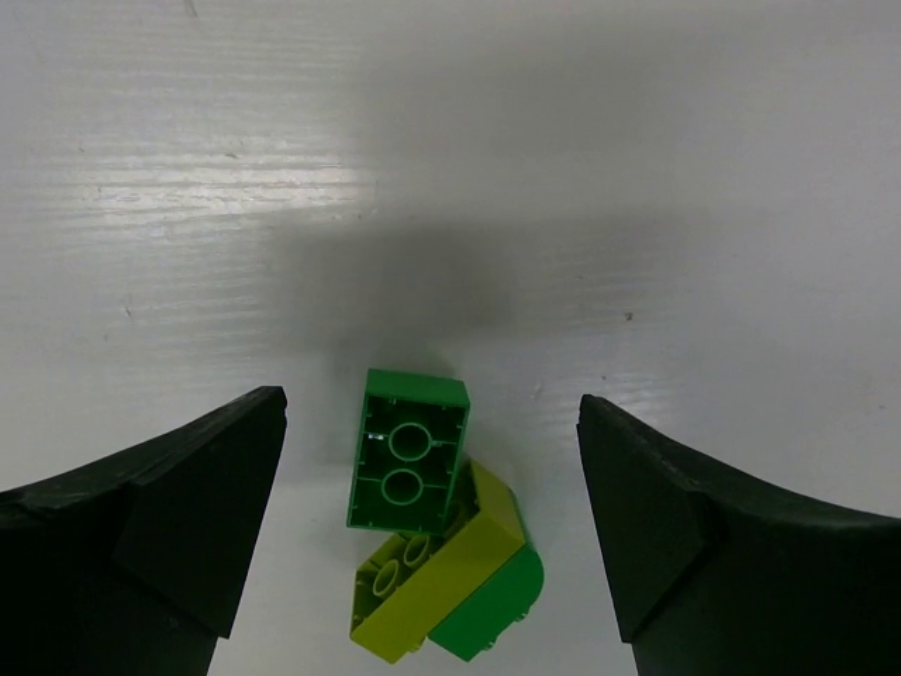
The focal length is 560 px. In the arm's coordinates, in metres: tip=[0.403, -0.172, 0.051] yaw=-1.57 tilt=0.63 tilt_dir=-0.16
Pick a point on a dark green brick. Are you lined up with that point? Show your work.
Dark green brick: pixel (408, 451)
Spot straight below the gripper: (423, 382)
Offset right in the picture ≈ -0.005 m
Offset up in the picture ≈ -0.021 m
Picture right, in the arm's axes = (cos(yaw), sin(yaw)) = (cos(-1.57), sin(-1.57)) = (0.001, -1.000)
Picture up, in the arm's axes = (-sin(yaw), cos(yaw)) = (1.000, 0.001)
Move = offset right * picture right + offset up * picture up = -0.005 * (0.001, -1.000) + (-0.021) * (1.000, 0.001) = (-0.021, 0.005) m
New position = tip + move = (0.403, -0.172) + (-0.021, 0.005) = (0.382, -0.167) m
Length of the move = sqrt((-0.021)^2 + 0.005^2) = 0.022 m
Lined up (within 0.02 m)? 0.022 >= 0.02, so no
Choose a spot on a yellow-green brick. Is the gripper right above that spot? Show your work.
Yellow-green brick: pixel (430, 571)
Spot straight below the gripper: (423, 382)
Offset right in the picture ≈ 0.001 m
Offset up in the picture ≈ -0.059 m
Picture right, in the arm's axes = (cos(yaw), sin(yaw)) = (cos(-1.57), sin(-1.57)) = (0.001, -1.000)
Picture up, in the arm's axes = (-sin(yaw), cos(yaw)) = (1.000, 0.001)
Move = offset right * picture right + offset up * picture up = 0.001 * (0.001, -1.000) + (-0.059) * (1.000, 0.001) = (-0.059, -0.001) m
New position = tip + move = (0.403, -0.172) + (-0.059, -0.001) = (0.344, -0.173) m
Length of the move = sqrt((-0.059)^2 + (-0.001)^2) = 0.059 m
Lined up (within 0.02 m)? 0.059 >= 0.02, so no
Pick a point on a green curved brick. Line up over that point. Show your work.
Green curved brick: pixel (500, 613)
Spot straight below the gripper: (423, 382)
Offset right in the picture ≈ 0.024 m
Offset up in the picture ≈ -0.077 m
Picture right, in the arm's axes = (cos(yaw), sin(yaw)) = (cos(-1.57), sin(-1.57)) = (0.001, -1.000)
Picture up, in the arm's axes = (-sin(yaw), cos(yaw)) = (1.000, 0.001)
Move = offset right * picture right + offset up * picture up = 0.024 * (0.001, -1.000) + (-0.077) * (1.000, 0.001) = (-0.077, -0.024) m
New position = tip + move = (0.403, -0.172) + (-0.077, -0.024) = (0.326, -0.196) m
Length of the move = sqrt((-0.077)^2 + (-0.024)^2) = 0.081 m
Lined up to begin with (within 0.02 m)? 0.081 >= 0.02, so no
